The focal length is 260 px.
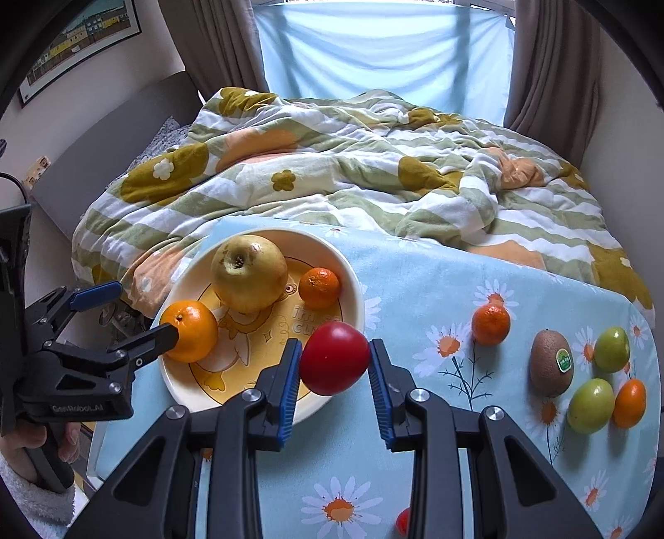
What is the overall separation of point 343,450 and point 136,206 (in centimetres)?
87.7

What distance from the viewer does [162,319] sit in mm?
191

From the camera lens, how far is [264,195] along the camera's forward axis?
2.067 ft

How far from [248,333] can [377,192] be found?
0.50 m

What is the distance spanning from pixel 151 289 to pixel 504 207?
96.4 centimetres

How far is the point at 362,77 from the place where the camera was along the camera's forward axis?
101.1cm

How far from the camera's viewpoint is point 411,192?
581 millimetres

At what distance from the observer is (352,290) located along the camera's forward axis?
0.688ft

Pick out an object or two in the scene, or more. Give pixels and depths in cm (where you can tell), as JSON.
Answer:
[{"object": "red tomato", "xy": [334, 357], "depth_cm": 10.1}, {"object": "yellow-green apple", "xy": [248, 278], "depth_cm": 20.1}, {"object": "small orange fruit", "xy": [631, 402]}, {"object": "cream plate", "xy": [353, 287], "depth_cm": 21.0}, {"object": "rumpled floral duvet", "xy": [353, 166], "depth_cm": 61.4}, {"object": "small mandarin", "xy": [319, 289], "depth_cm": 21.4}]

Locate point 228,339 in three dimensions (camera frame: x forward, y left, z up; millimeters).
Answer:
(229, 101, -54)

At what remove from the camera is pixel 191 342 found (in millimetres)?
185

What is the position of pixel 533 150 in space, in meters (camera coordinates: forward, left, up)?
(0.676, -0.801, 0.532)

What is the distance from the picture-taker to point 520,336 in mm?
199

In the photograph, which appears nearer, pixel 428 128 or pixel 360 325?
pixel 360 325

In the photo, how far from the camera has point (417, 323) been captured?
0.734ft

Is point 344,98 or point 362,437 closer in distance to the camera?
point 362,437

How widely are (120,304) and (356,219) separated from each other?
110.1cm

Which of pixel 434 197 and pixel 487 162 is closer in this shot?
pixel 434 197
